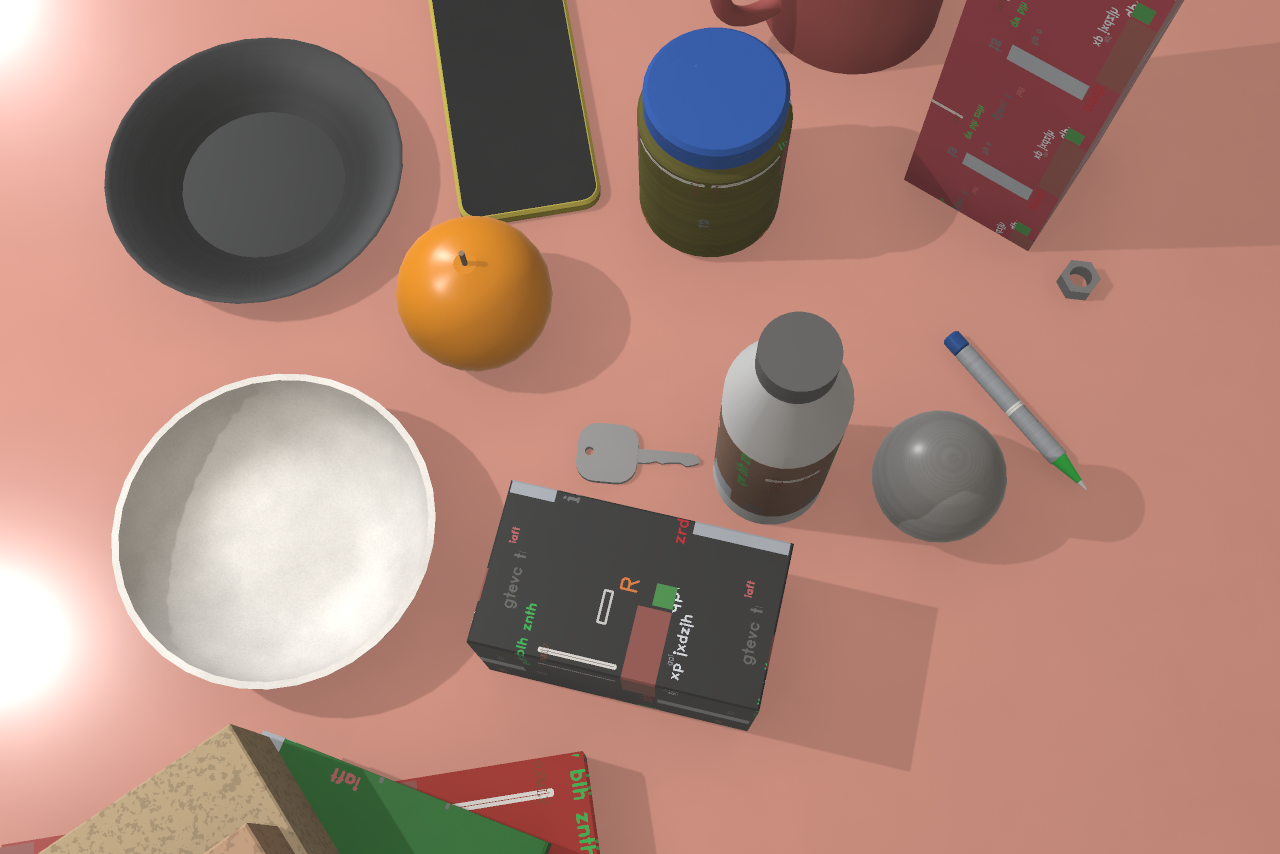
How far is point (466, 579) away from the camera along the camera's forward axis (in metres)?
0.600

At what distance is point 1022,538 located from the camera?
0.601 metres

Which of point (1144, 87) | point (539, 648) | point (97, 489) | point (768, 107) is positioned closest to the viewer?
point (539, 648)

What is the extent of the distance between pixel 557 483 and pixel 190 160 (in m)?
0.246

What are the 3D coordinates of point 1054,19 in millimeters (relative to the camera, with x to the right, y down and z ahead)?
(154, -151, 501)

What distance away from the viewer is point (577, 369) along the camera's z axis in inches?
24.80

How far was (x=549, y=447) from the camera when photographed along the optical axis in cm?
61.8

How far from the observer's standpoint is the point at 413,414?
624 mm

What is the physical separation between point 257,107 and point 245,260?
0.083 metres

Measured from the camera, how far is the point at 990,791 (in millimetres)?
568

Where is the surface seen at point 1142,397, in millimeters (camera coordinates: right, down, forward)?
(231, -14, 621)

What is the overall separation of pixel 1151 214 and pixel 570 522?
330 mm

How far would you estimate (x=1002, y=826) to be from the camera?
56.3cm

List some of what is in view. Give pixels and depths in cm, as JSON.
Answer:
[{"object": "key", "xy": [619, 454], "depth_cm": 61.3}, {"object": "pen", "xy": [1011, 405], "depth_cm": 61.2}]

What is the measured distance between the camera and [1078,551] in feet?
1.966

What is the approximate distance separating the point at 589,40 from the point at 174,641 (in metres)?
0.353

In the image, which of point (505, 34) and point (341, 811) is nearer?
point (341, 811)
